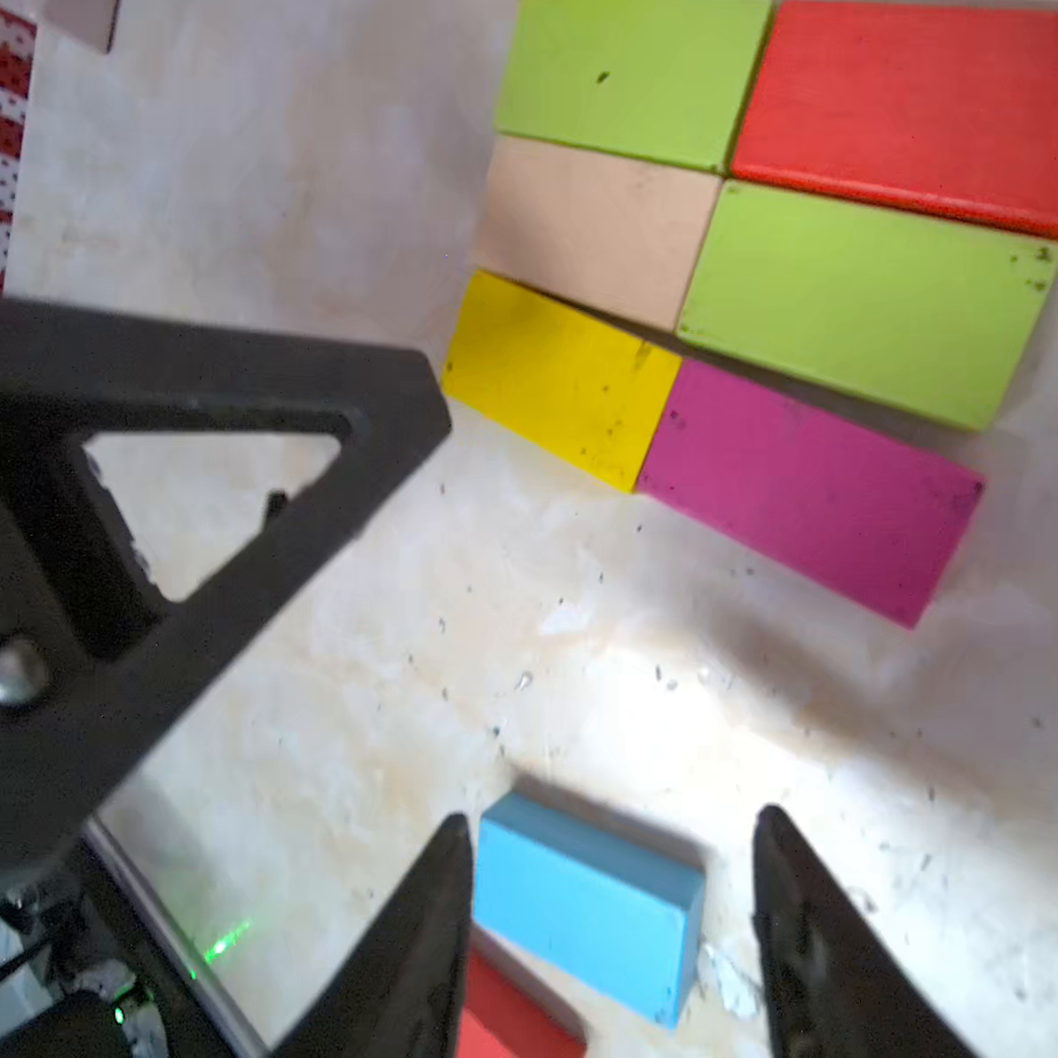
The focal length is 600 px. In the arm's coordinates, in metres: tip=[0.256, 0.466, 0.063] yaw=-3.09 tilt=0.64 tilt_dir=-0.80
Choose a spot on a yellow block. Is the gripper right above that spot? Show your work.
Yellow block: pixel (540, 367)
Where the gripper would land: (703, 746)
Error right in the picture ≈ -0.034 m
Error up in the picture ≈ 0.083 m
Picture right, in the arm's axes = (cos(yaw), sin(yaw)) = (cos(-3.09), sin(-3.09)) = (-0.999, -0.052)
Picture up, in the arm's axes = (-sin(yaw), cos(yaw)) = (0.052, -0.999)
Move = error right * picture right + error up * picture up = -0.034 * (-0.999, -0.052) + 0.083 * (0.052, -0.999) = (0.038, -0.081) m
Target = tip + move = (0.256, 0.466) + (0.038, -0.081) = (0.294, 0.385) m
Length of the move = sqrt(0.038^2 + (-0.081)^2) = 0.089 m
Lined up (within 0.02 m)? 0.089 >= 0.02, so no
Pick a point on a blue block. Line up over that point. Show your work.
Blue block: pixel (600, 904)
Where the gripper would land: (703, 746)
Error right in the picture ≈ -0.022 m
Error up in the picture ≈ -0.035 m
Picture right, in the arm's axes = (cos(yaw), sin(yaw)) = (cos(-3.09), sin(-3.09)) = (-0.999, -0.052)
Picture up, in the arm's axes = (-sin(yaw), cos(yaw)) = (0.052, -0.999)
Move = error right * picture right + error up * picture up = -0.022 * (-0.999, -0.052) + (-0.035) * (0.052, -0.999) = (0.020, 0.036) m
Target = tip + move = (0.256, 0.466) + (0.020, 0.036) = (0.276, 0.502) m
Length of the move = sqrt(0.020^2 + 0.036^2) = 0.041 m
Lined up before the move (within 0.02 m)? 0.041 >= 0.02, so no
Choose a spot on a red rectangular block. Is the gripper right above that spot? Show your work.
Red rectangular block: pixel (949, 113)
Where the gripper would land: (703, 746)
Error right in the picture ≈ 0.049 m
Error up in the picture ≈ 0.114 m
Picture right, in the arm's axes = (cos(yaw), sin(yaw)) = (cos(-3.09), sin(-3.09)) = (-0.999, -0.052)
Picture up, in the arm's axes = (-sin(yaw), cos(yaw)) = (0.052, -0.999)
Move = error right * picture right + error up * picture up = 0.049 * (-0.999, -0.052) + 0.114 * (0.052, -0.999) = (-0.043, -0.116) m
Target = tip + move = (0.256, 0.466) + (-0.043, -0.116) = (0.213, 0.350) m
Length of the move = sqrt((-0.043)^2 + (-0.116)^2) = 0.124 m
Lined up (within 0.02 m)? 0.124 >= 0.02, so no
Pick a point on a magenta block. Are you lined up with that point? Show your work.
Magenta block: pixel (837, 501)
Where the gripper would land: (703, 746)
Error right in the picture ≈ 0.031 m
Error up in the picture ≈ 0.053 m
Picture right, in the arm's axes = (cos(yaw), sin(yaw)) = (cos(-3.09), sin(-3.09)) = (-0.999, -0.052)
Picture up, in the arm's axes = (-sin(yaw), cos(yaw)) = (0.052, -0.999)
Move = error right * picture right + error up * picture up = 0.031 * (-0.999, -0.052) + 0.053 * (0.052, -0.999) = (-0.028, -0.055) m
Target = tip + move = (0.256, 0.466) + (-0.028, -0.055) = (0.228, 0.411) m
Length of the move = sqrt((-0.028)^2 + (-0.055)^2) = 0.062 m
Lined up (within 0.02 m)? 0.062 >= 0.02, so no
